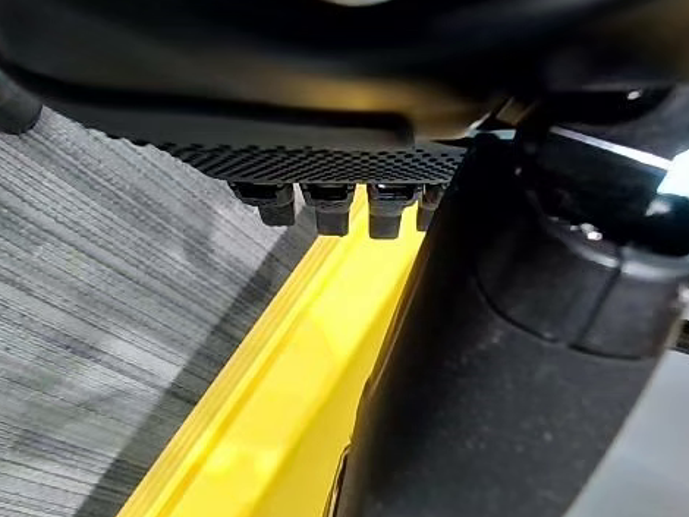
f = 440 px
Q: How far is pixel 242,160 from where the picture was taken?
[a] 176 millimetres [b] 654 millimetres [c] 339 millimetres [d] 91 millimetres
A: [d]
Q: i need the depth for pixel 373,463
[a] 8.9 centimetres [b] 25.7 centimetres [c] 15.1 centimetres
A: [a]
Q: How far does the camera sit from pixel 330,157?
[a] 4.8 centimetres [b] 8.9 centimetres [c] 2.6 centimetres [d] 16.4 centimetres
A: [b]
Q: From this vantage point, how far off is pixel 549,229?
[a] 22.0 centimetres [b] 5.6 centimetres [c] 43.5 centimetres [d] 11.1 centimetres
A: [b]
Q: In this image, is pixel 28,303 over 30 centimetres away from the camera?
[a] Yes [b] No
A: [a]
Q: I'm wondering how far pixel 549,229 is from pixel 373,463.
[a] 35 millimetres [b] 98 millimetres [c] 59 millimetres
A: [c]
